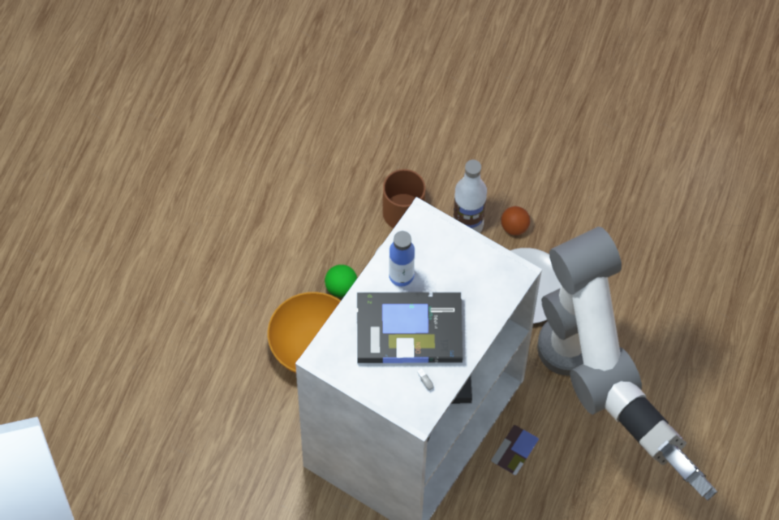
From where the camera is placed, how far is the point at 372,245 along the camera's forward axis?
4214mm

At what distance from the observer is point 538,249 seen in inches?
165.92

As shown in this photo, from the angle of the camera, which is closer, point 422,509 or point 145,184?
point 422,509

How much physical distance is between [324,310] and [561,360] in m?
0.457

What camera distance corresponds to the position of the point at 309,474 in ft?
13.139

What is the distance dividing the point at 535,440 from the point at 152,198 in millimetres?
891

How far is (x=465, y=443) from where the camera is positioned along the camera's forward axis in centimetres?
402.3

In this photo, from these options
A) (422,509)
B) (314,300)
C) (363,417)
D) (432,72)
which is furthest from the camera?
(432,72)

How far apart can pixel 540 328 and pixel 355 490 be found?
0.491 m

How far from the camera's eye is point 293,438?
13.240ft

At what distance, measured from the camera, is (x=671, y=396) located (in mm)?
4080

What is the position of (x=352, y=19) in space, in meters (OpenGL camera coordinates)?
(-0.075, 0.491, -4.443)

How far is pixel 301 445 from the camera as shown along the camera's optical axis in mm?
4029

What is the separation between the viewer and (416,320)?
11.818 ft

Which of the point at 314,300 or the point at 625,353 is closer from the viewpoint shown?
the point at 625,353

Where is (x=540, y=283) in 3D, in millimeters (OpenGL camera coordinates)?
(290, -46, -4177)

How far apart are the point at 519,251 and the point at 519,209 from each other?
81 millimetres
